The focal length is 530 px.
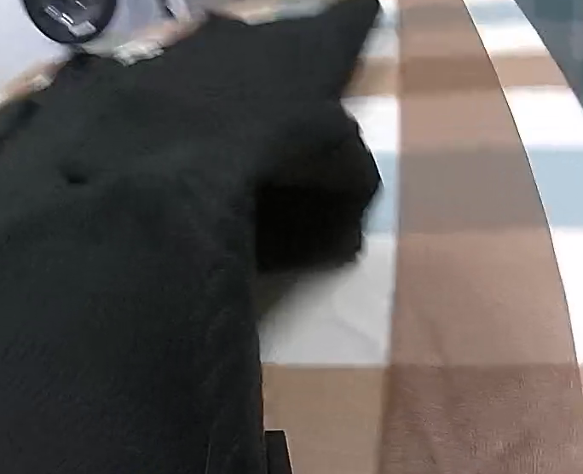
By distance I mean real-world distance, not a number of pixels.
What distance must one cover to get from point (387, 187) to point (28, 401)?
7.69 inches

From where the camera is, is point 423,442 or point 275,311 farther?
point 275,311

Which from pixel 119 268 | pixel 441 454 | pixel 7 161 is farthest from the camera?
pixel 7 161

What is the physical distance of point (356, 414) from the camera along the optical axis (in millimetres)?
167

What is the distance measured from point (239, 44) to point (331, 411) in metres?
0.386

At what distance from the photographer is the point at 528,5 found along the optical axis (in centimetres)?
86.4

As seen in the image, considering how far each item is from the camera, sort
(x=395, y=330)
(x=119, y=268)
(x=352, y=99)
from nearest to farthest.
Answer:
1. (x=395, y=330)
2. (x=119, y=268)
3. (x=352, y=99)

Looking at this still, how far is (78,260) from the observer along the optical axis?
0.244 meters

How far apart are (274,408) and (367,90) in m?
0.247

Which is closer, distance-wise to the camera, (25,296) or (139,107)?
(25,296)

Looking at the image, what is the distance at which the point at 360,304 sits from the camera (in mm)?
204

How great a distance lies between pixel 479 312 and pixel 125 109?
33.3 centimetres

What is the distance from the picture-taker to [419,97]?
12.92 inches

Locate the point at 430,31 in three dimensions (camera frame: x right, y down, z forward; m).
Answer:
(0.121, -0.180, 0.421)

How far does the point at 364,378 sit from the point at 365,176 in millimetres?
101

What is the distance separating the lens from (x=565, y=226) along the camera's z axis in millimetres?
212

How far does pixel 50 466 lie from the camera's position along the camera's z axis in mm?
168

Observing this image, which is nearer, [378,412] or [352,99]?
[378,412]

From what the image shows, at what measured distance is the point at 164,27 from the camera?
2.180ft

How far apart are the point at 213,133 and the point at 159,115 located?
7.7cm

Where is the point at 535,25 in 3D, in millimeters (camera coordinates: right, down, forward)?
(476, -426, 885)

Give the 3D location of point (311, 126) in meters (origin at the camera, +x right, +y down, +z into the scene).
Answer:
(0.010, -0.052, 0.241)

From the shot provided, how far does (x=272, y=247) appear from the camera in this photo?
0.760 ft
